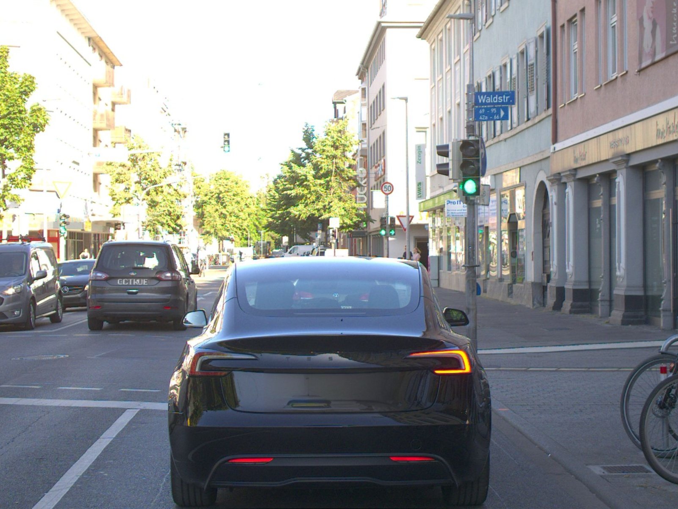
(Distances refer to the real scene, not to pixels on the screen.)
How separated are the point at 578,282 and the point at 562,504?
26.0m

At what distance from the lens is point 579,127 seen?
33.7m

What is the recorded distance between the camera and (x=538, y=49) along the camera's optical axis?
38.9 meters

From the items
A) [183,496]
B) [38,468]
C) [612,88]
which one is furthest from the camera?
[612,88]

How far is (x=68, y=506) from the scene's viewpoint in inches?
337

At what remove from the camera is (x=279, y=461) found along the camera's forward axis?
7.41 meters

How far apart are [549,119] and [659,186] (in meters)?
10.3

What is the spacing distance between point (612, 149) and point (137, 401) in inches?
703

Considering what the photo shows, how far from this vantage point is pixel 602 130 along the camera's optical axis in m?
31.0

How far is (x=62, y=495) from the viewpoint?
9.00 m

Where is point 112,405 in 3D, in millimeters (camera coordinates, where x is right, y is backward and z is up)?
(-2157, -13816, -1429)

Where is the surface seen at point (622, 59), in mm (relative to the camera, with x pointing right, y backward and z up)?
(5789, -29681, 3946)

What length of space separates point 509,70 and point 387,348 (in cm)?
3726

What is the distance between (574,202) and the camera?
3440 centimetres

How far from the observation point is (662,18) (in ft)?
85.1

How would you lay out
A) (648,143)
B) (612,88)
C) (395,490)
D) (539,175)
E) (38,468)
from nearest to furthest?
(395,490), (38,468), (648,143), (612,88), (539,175)

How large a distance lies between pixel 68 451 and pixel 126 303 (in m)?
15.5

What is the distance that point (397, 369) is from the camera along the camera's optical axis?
7.46 meters

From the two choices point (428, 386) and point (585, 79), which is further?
point (585, 79)

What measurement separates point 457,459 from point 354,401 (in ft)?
1.98

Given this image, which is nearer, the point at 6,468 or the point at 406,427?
the point at 406,427

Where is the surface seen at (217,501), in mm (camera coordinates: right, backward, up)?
(-643, -7695, -1300)

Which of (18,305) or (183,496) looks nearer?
(183,496)
